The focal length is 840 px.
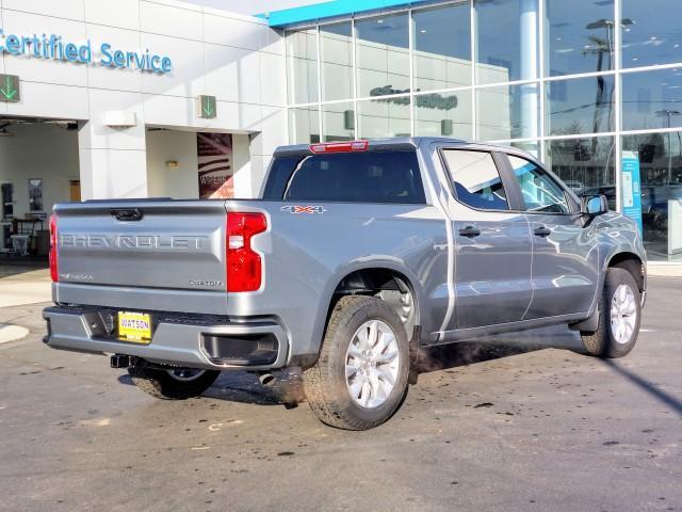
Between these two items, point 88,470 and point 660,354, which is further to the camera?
point 660,354

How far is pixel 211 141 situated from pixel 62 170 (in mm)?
7181

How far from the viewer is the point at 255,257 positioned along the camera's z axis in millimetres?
4668

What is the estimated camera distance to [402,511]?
13.0ft

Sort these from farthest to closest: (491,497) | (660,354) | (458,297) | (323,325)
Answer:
(660,354)
(458,297)
(323,325)
(491,497)

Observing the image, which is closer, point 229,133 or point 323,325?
point 323,325

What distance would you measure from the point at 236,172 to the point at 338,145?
1723 centimetres

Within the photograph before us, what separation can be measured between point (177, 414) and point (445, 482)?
2.35m

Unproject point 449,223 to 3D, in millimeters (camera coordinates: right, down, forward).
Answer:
(768, -231, 5965)

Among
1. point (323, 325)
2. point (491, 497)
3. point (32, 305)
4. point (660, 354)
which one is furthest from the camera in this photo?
point (32, 305)

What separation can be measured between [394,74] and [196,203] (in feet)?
54.7

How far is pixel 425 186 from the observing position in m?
6.04

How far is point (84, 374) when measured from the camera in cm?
767

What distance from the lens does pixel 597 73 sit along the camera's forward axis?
17594 mm

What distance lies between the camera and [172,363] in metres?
4.89

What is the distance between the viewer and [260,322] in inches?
184

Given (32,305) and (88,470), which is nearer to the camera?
(88,470)

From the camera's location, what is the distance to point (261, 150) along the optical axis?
22250 millimetres

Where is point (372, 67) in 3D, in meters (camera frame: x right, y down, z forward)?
(0.79, -4.73, 21.11)

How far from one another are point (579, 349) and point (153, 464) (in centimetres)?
488

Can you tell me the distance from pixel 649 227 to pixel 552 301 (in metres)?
11.7

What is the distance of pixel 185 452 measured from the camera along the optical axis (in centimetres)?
503

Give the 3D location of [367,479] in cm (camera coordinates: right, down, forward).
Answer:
(14, 118, 444)
